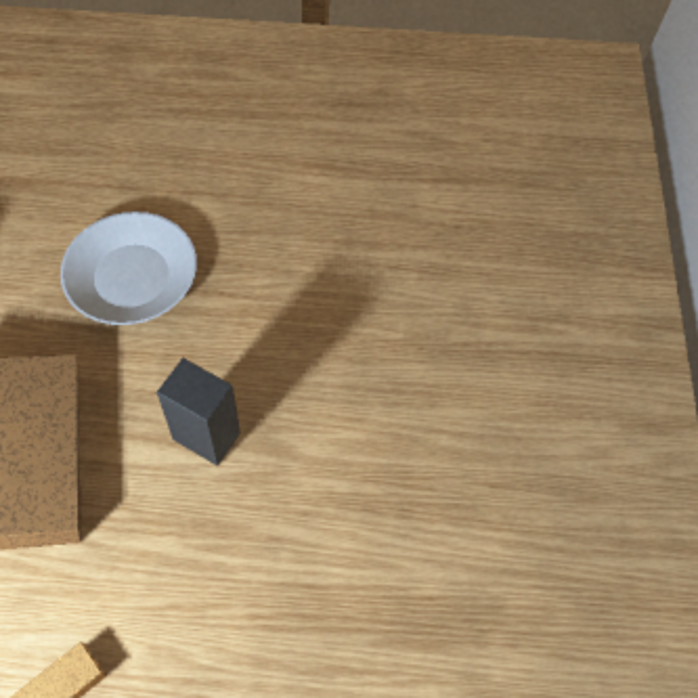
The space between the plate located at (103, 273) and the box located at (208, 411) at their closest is 4.1 inches.
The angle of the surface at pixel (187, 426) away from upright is 0°.
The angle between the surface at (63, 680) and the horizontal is 0°.
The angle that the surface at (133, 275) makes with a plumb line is 90°.
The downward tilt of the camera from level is 62°.
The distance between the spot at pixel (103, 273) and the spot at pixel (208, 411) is 11.0 inches.
